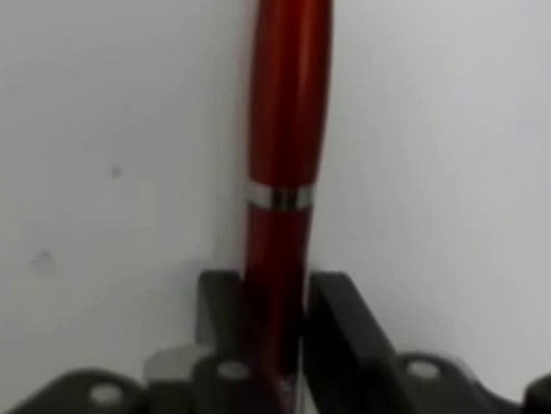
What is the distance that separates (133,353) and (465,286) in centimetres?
7.1

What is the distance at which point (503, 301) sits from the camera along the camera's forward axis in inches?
7.90

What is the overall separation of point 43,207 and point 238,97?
0.138 ft

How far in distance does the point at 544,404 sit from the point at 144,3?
91 mm

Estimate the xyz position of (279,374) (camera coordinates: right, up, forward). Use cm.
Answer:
(0.0, -3.1, 17.1)

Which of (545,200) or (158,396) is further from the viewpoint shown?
(545,200)

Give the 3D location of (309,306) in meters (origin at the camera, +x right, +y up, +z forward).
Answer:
(0.006, -0.018, 0.168)

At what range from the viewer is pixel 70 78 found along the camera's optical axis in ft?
0.523

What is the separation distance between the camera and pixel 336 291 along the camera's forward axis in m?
0.161

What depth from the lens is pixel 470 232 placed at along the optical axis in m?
0.193

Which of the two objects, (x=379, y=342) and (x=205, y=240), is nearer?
(x=379, y=342)

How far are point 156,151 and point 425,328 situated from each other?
7.1 cm

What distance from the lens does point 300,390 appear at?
0.575 ft

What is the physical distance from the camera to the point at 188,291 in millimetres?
181

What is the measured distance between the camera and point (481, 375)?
207 millimetres

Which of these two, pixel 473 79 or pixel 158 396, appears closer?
pixel 158 396

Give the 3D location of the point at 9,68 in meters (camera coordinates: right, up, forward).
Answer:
(-0.047, 0.025, 0.156)

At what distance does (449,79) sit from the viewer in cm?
18.0

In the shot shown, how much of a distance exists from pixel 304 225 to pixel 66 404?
0.066 metres

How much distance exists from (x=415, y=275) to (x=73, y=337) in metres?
0.072

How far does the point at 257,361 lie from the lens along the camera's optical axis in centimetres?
13.4
